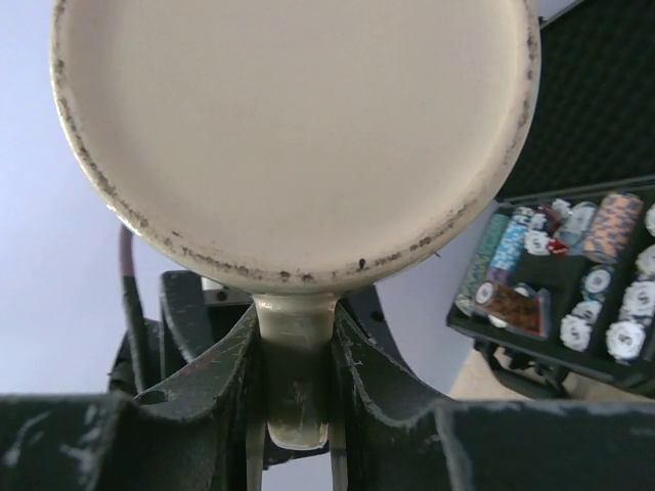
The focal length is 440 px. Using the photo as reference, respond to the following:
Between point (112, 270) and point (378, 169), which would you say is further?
point (112, 270)

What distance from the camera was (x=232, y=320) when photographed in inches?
9.73

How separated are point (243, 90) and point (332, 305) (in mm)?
52

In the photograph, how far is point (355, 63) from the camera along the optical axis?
8.4 centimetres

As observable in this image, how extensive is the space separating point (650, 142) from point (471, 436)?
0.56 m

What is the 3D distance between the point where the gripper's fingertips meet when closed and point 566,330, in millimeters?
432

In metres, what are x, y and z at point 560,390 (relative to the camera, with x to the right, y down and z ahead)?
(0.252, 0.157, 0.485)

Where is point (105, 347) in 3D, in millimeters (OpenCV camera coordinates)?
(-337, 155, 656)

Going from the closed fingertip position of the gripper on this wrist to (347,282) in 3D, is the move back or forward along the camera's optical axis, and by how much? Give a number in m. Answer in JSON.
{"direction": "back", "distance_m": 0.068}

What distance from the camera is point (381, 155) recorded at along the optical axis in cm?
8.2

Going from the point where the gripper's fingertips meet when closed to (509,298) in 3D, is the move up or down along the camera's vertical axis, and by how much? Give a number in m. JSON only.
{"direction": "down", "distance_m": 0.040}

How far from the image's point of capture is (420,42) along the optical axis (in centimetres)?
8.6

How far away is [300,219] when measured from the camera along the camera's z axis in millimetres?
80

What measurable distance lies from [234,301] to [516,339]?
415mm

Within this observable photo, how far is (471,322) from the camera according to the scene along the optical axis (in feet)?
2.09

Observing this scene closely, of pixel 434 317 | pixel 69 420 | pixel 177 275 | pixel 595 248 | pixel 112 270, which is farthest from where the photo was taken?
pixel 434 317

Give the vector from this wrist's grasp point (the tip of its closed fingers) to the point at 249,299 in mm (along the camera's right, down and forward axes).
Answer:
(-34, 8, 96)

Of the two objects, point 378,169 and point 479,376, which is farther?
point 479,376

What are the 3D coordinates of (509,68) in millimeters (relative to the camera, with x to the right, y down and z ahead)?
(34, -33, 84)

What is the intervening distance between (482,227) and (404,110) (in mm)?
702

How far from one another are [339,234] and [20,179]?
693 millimetres

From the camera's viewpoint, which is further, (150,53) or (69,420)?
(150,53)

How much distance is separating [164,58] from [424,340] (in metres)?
0.73

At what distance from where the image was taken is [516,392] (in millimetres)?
577

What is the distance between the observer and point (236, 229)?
79mm

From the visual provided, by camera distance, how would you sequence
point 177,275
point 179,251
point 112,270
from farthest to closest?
point 112,270
point 177,275
point 179,251

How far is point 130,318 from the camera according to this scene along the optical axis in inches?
11.54
